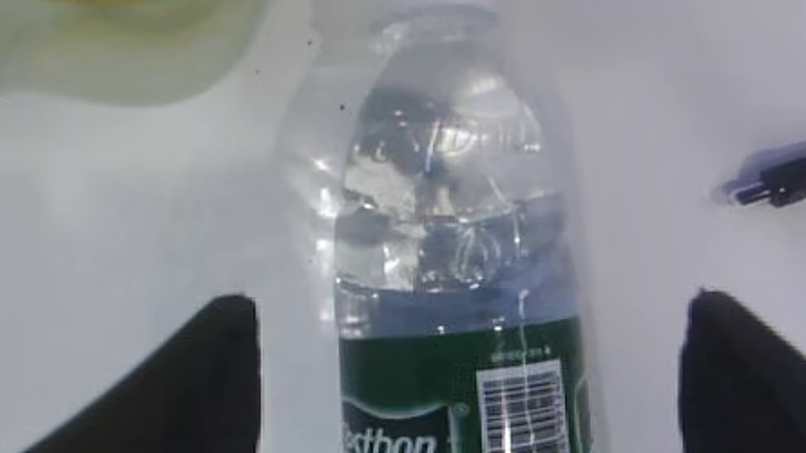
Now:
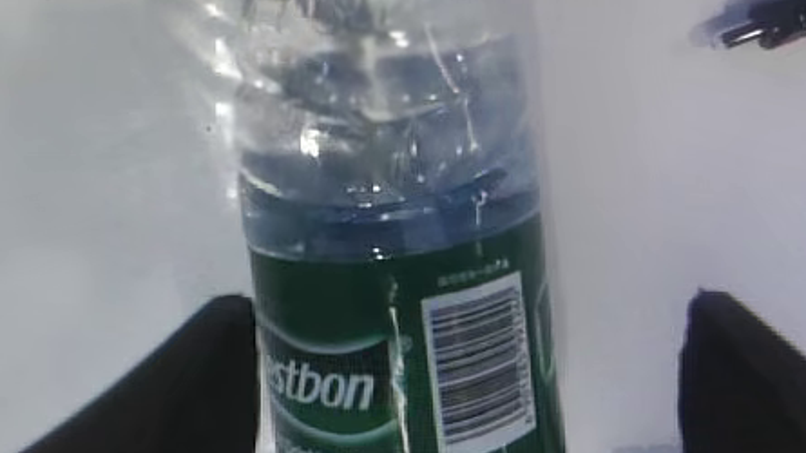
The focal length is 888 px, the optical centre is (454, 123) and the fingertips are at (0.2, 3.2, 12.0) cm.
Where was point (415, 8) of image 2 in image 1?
[478, 142]
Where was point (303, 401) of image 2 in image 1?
out of view
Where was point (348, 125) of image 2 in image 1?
[422, 229]
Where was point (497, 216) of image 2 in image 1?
[541, 310]
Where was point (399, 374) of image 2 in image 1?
[456, 436]
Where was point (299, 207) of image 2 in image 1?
[380, 294]
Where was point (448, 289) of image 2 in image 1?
[498, 364]
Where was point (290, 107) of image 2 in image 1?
[378, 215]
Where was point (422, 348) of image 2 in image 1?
[476, 415]
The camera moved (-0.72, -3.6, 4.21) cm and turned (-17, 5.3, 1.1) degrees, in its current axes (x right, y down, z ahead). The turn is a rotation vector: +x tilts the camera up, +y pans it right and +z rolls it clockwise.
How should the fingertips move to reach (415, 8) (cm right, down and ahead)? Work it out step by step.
Same point in image 1: (478, 142)
Lens distortion: small
With the camera's turn undone = (478, 142) rotated by (17, -5.3, -1.1) degrees = (392, -128)
Disparity in y = -128 - 8 = -136 px
Pixels from centre = -128 - 123 = -251 px
Depth = (focal length × move down - pixels from centre × move ahead) / disparity = (888 × (-3.6) - (-251) × 4.21) / (-136) = (-3196.8 - (-1056.71)) / (-136) = -2140.09 / (-136) = 15.7 cm
Right of the camera = (x - centre x) × depth / focal length = (415 - 454) × 15.7 / 888 = -0.7 cm
Down from the camera = (y - centre y) × depth / focal length = (8 - 123) × 15.7 / 888 = -2.0 cm
From the fingertips = (right, down, depth) - fingertips = (-0.7, -2.0, 15.7) - (0.2, 3.2, 12.0) = (-0.9, -5.2, 3.7) cm
Between the fingers? no
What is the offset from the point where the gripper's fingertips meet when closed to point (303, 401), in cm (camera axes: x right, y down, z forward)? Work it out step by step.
Same point in image 1: out of view, so can't triangulate
Depth ≈ 16.5 cm
Right of the camera = (x - centre x) × depth / focal length = (303 - 454) × 16.5 / 888 = -2.8 cm
Down from the camera = (y - centre y) × depth / focal length = (401 - 123) × 16.5 / 888 = 5.2 cm
From the fingertips = (right, down, depth) - fingertips = (-2.8, 5.2, 16.5) - (0.2, 3.2, 12.0) = (-3.0, 2.0, 4.5) cm
Between the fingers? no
